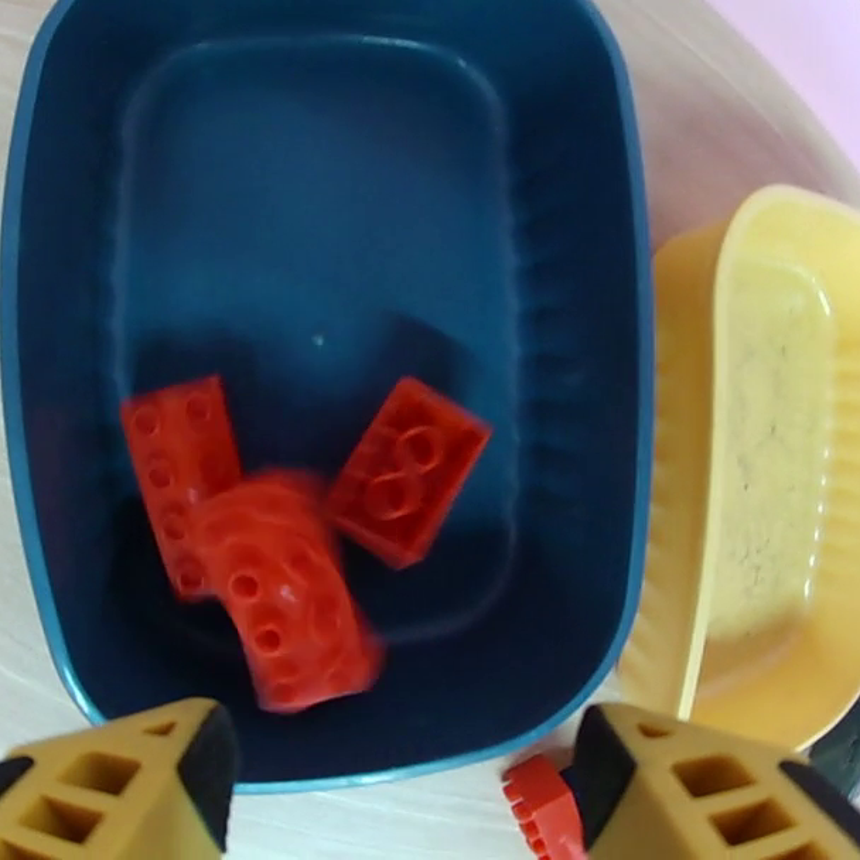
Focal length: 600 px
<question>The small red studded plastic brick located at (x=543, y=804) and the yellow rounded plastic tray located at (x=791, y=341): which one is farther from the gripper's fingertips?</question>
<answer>the yellow rounded plastic tray</answer>
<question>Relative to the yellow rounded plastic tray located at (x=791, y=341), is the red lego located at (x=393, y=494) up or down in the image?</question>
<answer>down</answer>
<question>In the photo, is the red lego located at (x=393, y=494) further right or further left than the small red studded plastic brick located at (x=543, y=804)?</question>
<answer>left</answer>
